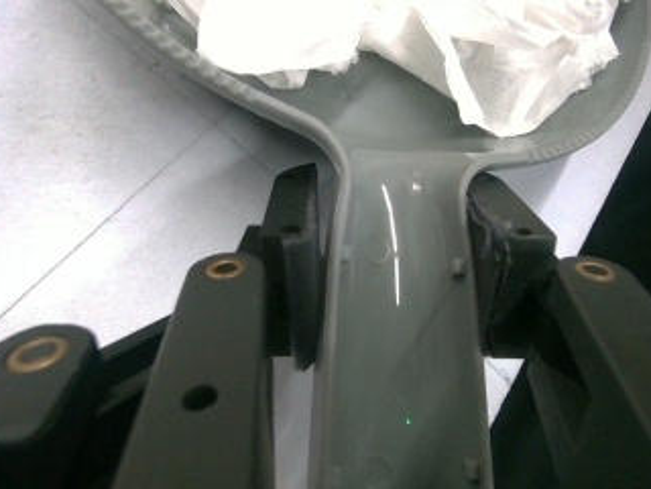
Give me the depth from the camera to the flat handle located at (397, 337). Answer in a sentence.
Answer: The distance from the camera to the flat handle located at (397, 337) comes out to 8.1 centimetres.
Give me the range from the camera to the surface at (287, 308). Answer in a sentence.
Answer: Looking through the camera, the surface at (287, 308) is about 8.3 centimetres away.
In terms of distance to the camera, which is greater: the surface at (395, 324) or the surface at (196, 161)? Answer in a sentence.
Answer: Between the surface at (395, 324) and the surface at (196, 161), the object deeper in the scene is the surface at (196, 161).
